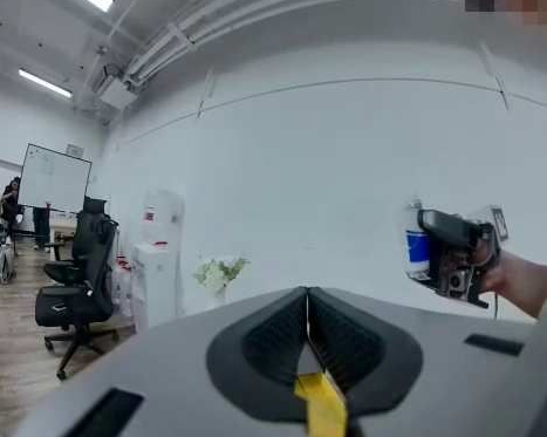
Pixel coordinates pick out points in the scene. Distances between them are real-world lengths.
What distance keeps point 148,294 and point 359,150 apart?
1803 millimetres

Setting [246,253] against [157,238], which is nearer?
[246,253]

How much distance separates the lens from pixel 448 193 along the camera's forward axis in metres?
0.63

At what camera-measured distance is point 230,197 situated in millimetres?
1248

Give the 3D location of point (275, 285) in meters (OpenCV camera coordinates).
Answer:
(0.008, 0.401, 1.038)

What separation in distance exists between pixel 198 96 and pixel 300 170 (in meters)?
1.55

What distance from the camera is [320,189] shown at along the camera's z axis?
3.129ft

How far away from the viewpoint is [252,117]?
123.2cm

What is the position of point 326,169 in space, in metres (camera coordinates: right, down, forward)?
(0.296, -0.280, 0.945)

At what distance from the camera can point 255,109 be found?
1226mm

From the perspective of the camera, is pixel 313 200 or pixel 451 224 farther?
pixel 313 200

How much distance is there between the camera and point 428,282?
0.19 m

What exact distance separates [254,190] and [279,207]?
22.0 centimetres

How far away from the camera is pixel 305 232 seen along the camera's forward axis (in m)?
0.98

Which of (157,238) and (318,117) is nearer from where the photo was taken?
(318,117)

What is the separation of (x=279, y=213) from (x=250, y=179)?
0.33 m

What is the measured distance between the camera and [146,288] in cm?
122.9

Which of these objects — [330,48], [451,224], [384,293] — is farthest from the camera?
[330,48]

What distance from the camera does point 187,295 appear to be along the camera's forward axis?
4.591 feet

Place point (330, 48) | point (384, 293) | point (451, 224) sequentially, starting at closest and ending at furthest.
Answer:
point (451, 224), point (384, 293), point (330, 48)

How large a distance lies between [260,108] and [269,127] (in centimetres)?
21.9

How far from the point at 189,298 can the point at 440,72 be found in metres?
2.53

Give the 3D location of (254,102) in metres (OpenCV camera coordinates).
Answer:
(-0.173, -0.914, 1.242)
